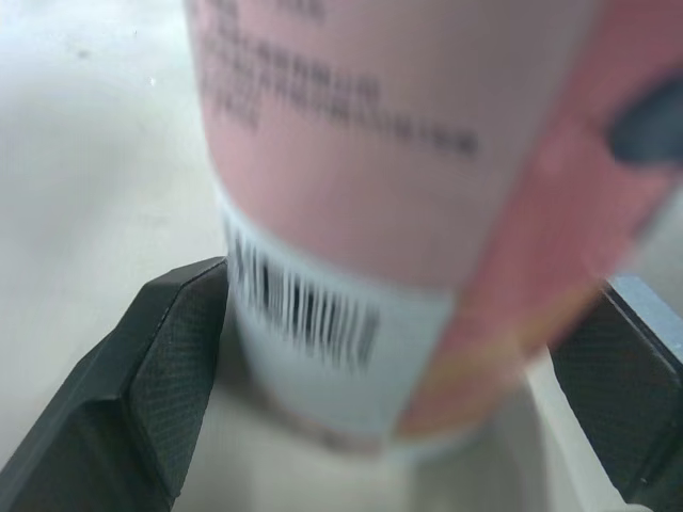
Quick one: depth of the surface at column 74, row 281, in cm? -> About 10 centimeters from the camera.
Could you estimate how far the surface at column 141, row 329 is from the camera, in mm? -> Close to 62 millimeters.
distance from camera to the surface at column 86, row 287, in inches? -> I'd estimate 4 inches.
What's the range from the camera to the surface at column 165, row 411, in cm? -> The surface at column 165, row 411 sits about 6 centimeters away.
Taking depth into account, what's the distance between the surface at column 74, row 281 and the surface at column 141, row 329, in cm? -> roughly 5 centimeters
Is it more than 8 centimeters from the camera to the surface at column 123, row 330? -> no
